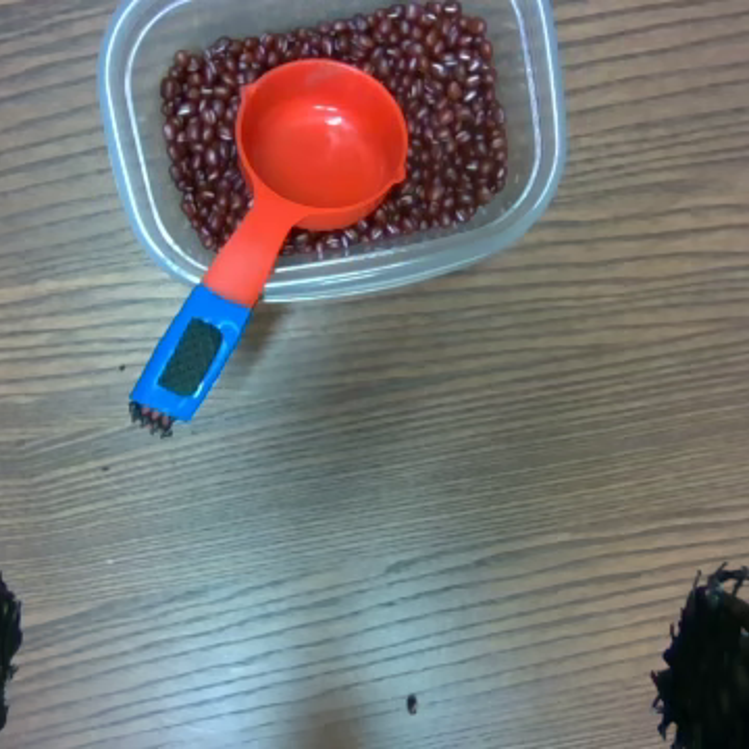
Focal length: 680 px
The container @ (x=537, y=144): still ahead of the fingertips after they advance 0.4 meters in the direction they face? no
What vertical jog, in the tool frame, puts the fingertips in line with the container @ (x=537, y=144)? up 0.044 meters
